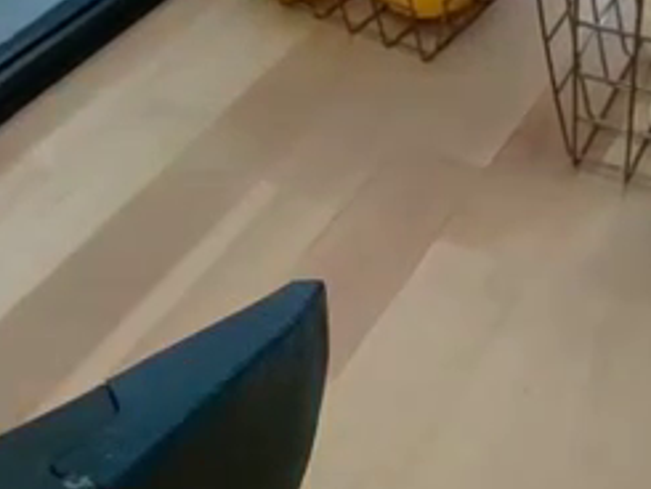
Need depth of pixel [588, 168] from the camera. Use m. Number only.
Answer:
0.387
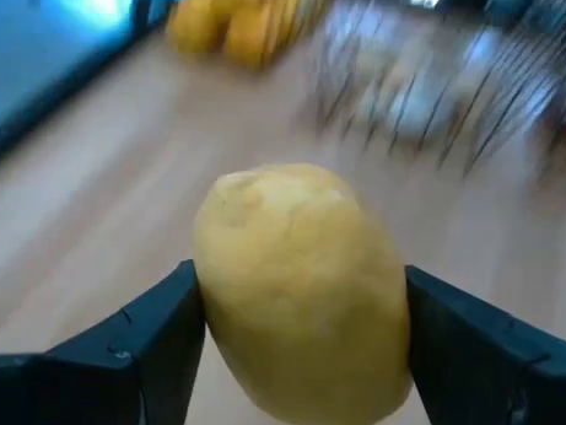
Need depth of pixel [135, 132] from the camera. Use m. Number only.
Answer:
0.420
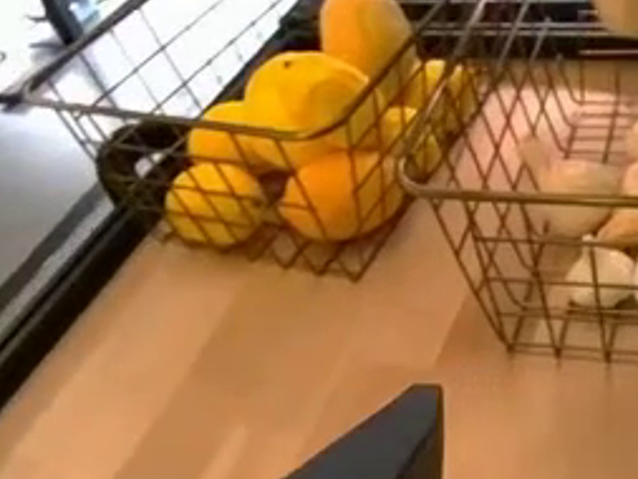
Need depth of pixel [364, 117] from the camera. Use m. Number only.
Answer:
0.488
